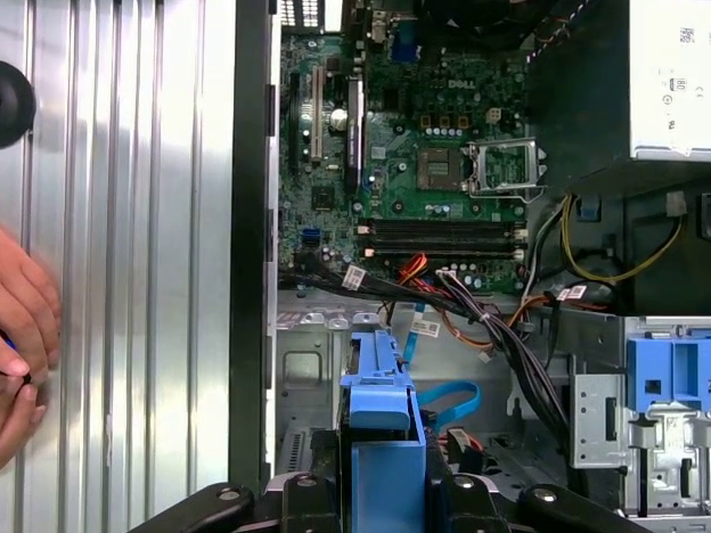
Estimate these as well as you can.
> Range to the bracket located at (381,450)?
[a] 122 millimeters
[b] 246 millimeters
a
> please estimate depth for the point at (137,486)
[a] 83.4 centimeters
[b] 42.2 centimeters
b
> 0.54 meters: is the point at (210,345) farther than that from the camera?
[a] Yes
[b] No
b
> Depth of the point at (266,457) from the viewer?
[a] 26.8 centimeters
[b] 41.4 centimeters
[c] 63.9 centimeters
a
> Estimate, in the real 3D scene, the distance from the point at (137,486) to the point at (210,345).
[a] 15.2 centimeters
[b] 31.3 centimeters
a
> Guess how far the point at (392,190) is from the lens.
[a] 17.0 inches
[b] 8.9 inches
a
